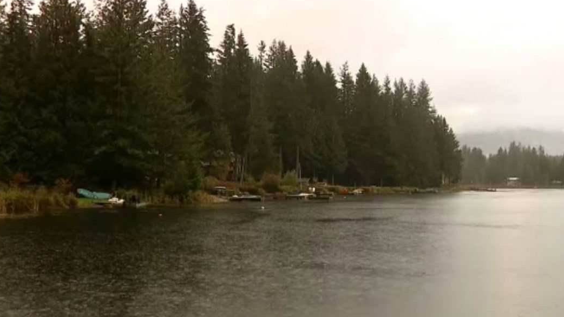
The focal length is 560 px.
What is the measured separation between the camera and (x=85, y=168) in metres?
54.7

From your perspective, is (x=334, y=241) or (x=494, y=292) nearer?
(x=494, y=292)

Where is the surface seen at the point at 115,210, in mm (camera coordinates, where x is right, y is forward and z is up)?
(-13487, 45934, -4236)

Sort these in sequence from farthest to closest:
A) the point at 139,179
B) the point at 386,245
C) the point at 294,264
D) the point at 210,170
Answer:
the point at 210,170, the point at 139,179, the point at 386,245, the point at 294,264

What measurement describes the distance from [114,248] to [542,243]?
21268 mm

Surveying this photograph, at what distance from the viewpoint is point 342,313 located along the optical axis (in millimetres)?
13279

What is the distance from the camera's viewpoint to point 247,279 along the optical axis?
17.5m

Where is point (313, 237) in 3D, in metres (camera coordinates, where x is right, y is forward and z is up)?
(1.63, 29.54, -4.16)

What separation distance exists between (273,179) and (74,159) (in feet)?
101

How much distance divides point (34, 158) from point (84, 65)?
34.7 ft

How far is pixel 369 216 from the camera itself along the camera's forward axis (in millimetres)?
46264

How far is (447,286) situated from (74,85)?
162 ft

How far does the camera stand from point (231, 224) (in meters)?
35.8

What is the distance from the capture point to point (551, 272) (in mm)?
19812

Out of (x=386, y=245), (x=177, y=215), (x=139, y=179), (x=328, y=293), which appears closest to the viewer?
(x=328, y=293)

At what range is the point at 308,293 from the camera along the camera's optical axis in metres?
15.5

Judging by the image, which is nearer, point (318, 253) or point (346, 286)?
point (346, 286)

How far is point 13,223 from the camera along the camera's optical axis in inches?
1295

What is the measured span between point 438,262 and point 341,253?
13.1ft

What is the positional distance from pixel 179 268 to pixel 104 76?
131 feet

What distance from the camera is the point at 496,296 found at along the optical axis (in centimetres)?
1565

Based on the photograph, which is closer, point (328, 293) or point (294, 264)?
point (328, 293)

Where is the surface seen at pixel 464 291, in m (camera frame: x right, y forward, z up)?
(5.33, 16.35, -3.89)
